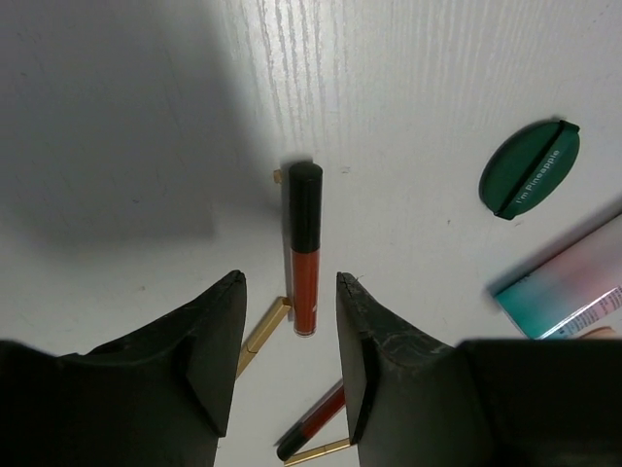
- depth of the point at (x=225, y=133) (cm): 13.7
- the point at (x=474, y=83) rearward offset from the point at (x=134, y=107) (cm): 3.1
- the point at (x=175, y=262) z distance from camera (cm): 16.7
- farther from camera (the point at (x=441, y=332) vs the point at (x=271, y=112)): point at (x=441, y=332)
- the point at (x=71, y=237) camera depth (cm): 14.5
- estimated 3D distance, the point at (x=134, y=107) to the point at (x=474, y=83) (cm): 12.9
